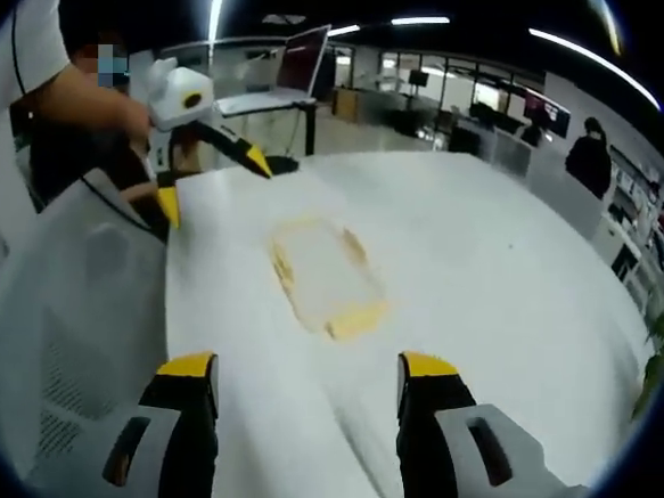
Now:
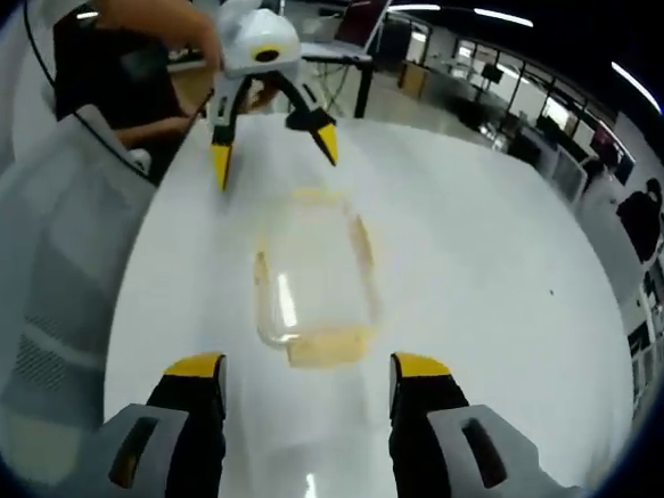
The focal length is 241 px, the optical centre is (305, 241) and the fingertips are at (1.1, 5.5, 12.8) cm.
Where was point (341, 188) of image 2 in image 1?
[318, 212]
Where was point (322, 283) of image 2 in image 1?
[334, 284]
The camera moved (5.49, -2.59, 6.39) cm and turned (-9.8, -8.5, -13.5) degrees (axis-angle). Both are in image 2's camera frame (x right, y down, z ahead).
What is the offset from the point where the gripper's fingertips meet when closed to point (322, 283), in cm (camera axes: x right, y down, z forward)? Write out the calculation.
Same point in image 1: (334, 284)
Lens distortion: small
Corrected for the turn = (334, 284) rotated by (9.8, 8.5, 13.5) degrees = (364, 253)
Parallax in x = 364 - 322 = 42 px
Pixels from centre = 364 - 305 = 59 px
Depth = (focal length * move right - pixels from centre * move ahead) / parallax = (241 * 5.49 - 59 * 6.39) / 42 = (1323.09 - 377.01) / 42 = 946.08 / 42 = 22.5 cm
Right of the camera = (x - centre x) * depth / focal length = (322 - 305) * 22.5 / 241 = 1.6 cm
Down from the camera = (y - centre y) * depth / focal length = (283 - 241) * 22.5 / 241 = 3.9 cm
Offset = (right, down, depth) - fingertips = (1.6, 3.9, 22.5) - (1.1, 5.5, 12.8) = (0.5, -1.6, 9.7) cm
Would the fingertips close on that exact spot? no
